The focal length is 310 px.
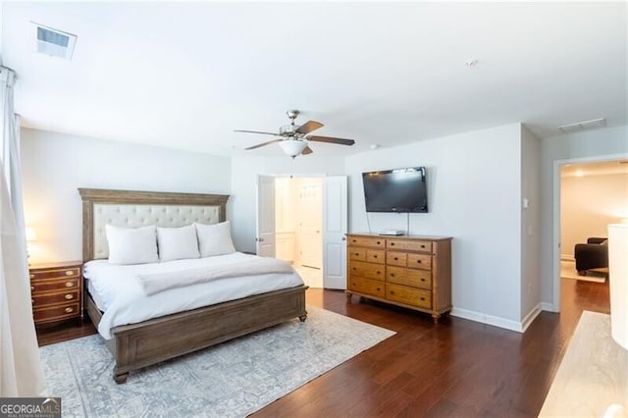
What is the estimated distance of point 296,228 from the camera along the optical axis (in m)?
8.21

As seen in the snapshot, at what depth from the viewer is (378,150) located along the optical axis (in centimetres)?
519

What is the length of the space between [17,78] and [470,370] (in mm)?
4520

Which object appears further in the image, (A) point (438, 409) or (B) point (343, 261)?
(B) point (343, 261)

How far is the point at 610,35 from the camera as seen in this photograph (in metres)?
1.87

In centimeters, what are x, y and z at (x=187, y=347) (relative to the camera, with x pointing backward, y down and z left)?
(-293, 131, 119)

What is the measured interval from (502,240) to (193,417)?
3.74 meters

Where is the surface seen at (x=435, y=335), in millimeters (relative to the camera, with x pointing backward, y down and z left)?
(-3570, 1452, -1396)

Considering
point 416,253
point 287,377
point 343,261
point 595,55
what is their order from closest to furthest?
point 595,55
point 287,377
point 416,253
point 343,261

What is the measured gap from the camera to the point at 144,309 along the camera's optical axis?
2.70 meters

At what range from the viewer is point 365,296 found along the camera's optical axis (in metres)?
4.79

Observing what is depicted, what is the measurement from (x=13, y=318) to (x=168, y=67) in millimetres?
1839

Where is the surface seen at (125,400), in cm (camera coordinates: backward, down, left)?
(-231, 143, 141)

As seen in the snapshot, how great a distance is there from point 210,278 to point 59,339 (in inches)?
73.9

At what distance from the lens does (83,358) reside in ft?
9.65

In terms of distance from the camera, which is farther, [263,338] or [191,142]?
[191,142]

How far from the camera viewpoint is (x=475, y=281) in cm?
409

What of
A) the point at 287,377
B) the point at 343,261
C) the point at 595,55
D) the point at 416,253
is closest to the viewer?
the point at 595,55

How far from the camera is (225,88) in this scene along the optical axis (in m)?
2.68

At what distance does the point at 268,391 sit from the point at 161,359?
1.05m

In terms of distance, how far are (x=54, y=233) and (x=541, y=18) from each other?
550 cm

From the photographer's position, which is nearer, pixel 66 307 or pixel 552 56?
pixel 552 56

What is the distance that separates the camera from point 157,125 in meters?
3.79
